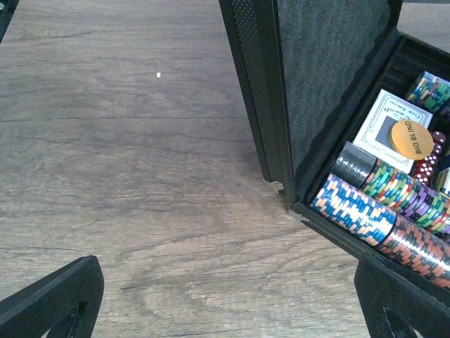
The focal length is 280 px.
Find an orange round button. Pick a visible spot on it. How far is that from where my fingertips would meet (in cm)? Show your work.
Where the fingertips would meet: at (229, 271), depth ≈ 9.5 cm
Orange round button: at (411, 140), depth ≈ 29.4 cm
Forward = object depth - fingertip depth = 29.4 - 9.5 = 19.9 cm
Right of the fingertips ≈ 19.8 cm
Down from the fingertips ≈ -6.8 cm
Total distance = √(forward² + right² + down²) = √(19.9² + 19.8² + (-6.8)²) = 28.9 cm
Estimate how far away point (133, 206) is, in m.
0.28
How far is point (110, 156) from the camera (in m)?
0.31
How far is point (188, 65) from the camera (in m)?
0.36
